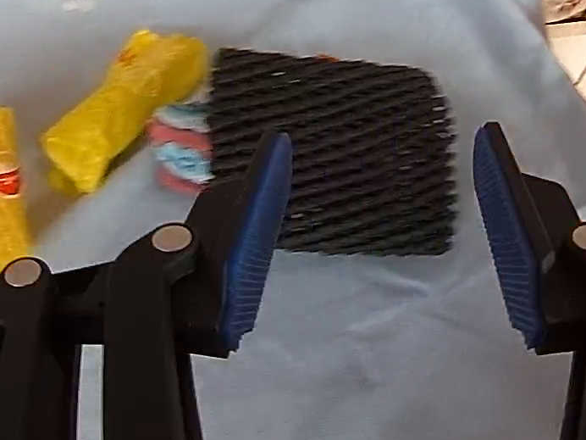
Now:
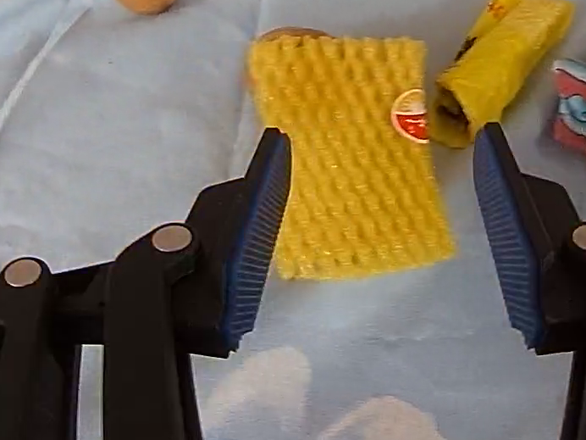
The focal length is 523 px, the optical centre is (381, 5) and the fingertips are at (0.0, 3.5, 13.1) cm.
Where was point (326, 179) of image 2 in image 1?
out of view
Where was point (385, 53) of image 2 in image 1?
out of view
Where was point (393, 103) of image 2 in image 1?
out of view
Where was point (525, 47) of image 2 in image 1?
[129, 97]
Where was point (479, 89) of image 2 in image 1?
[68, 145]
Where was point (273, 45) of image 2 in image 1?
out of view
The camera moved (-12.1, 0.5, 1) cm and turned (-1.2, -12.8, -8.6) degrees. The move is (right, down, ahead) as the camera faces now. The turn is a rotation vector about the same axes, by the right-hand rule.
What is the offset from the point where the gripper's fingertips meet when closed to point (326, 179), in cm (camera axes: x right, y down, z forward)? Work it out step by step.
Same point in image 1: out of view, so can't triangulate
Depth by eye ~ 14.7 cm
Right of the camera ~ -1.6 cm
Down from the camera ~ 5.1 cm
Offset = (right, down, depth) - fingertips = (-1.6, 5.1, 14.7) - (0.0, 3.5, 13.1) = (-1.6, 1.6, 1.6) cm
Between the fingers? no
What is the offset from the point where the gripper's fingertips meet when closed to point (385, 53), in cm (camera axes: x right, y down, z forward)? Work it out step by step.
Same point in image 1: out of view, so can't triangulate
Depth by eye ~ 17.4 cm
Right of the camera = (x - centre x) * depth / focal length = (385 - 381) * 17.4 / 523 = 0.1 cm
Down from the camera = (y - centre y) * depth / focal length = (53 - 5) * 17.4 / 523 = 1.6 cm
Offset = (right, down, depth) - fingertips = (0.1, 1.6, 17.4) - (0.0, 3.5, 13.1) = (0.1, -1.9, 4.3) cm
Between the fingers? no
